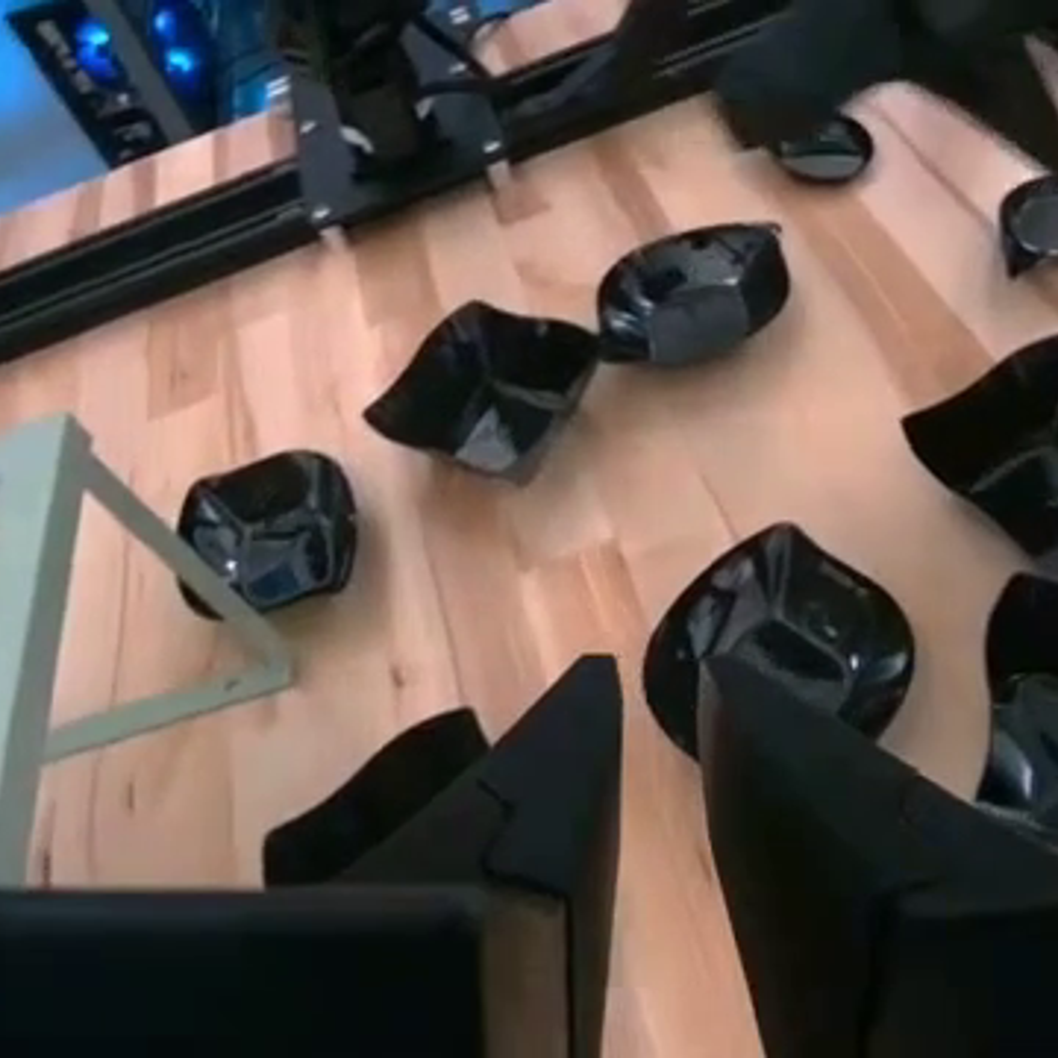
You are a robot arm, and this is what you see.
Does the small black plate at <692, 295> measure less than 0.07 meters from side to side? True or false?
false
